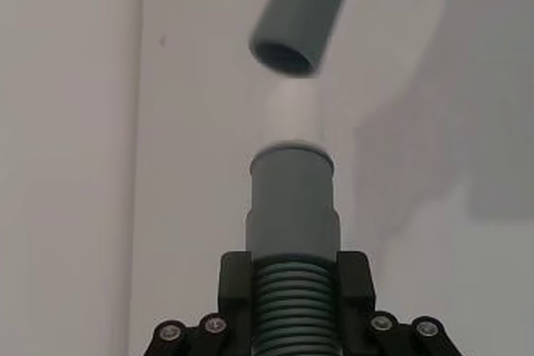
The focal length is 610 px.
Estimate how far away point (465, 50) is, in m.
0.344
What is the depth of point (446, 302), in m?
0.282
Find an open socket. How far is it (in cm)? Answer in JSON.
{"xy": [295, 16], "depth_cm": 20.1}
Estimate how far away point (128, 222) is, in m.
0.450
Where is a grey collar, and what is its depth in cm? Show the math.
Pixel: (292, 202)
Edges: (251, 202), (333, 200)
Size in pixels = √((333 - 251)² + (202 - 200)²) = 82 px
True size ≈ 2.3 cm
Depth = focal length × true size / size in pixels = 610 × 2.3 / 82 = 17.1 cm
